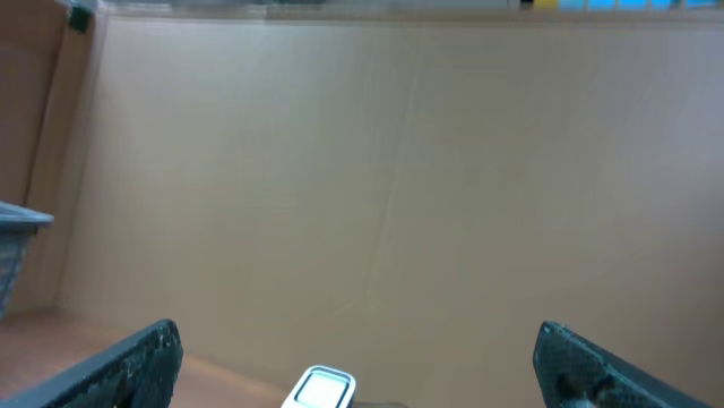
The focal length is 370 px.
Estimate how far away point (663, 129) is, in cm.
57.9
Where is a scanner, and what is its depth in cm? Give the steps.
Position in the image: (322, 389)
Edges: (294, 386), (355, 386)
Apparent span = 355 − 294 = 61 px
Actual span ≈ 9.6 cm
Distance from the camera = focal length × actual span / apparent span = 370 × 9.6 / 61 = 58.2 cm
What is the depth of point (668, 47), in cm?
58.8
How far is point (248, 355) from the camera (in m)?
0.757
